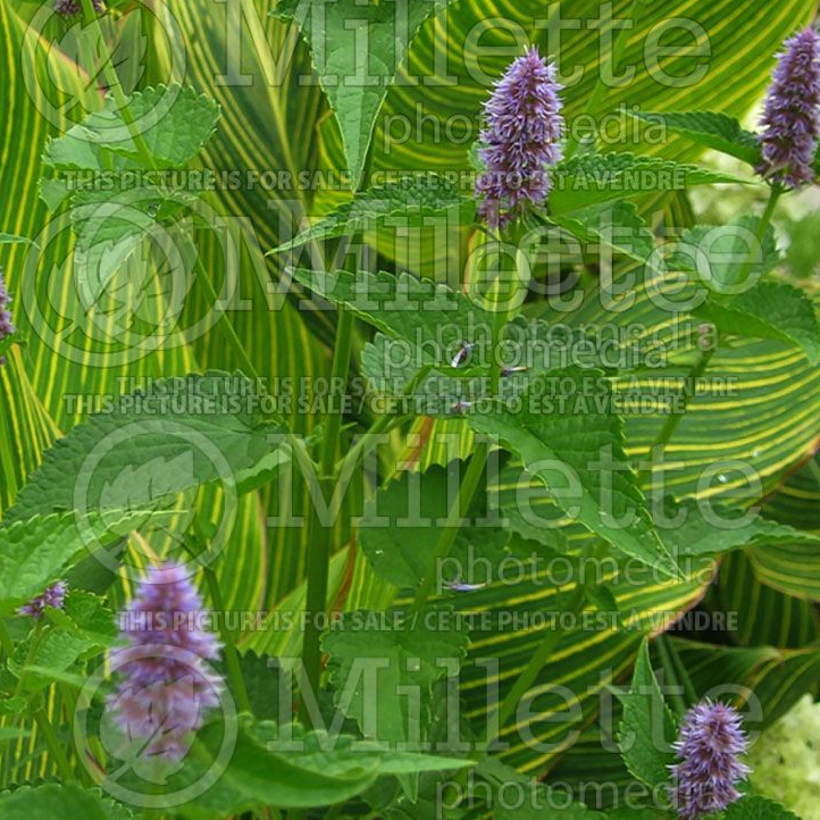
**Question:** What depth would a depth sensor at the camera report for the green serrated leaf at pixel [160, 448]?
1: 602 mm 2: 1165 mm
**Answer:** 1

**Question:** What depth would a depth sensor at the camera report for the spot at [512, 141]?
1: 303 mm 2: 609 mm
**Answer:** 2

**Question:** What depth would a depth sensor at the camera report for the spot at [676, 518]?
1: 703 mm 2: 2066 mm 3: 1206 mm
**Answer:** 1

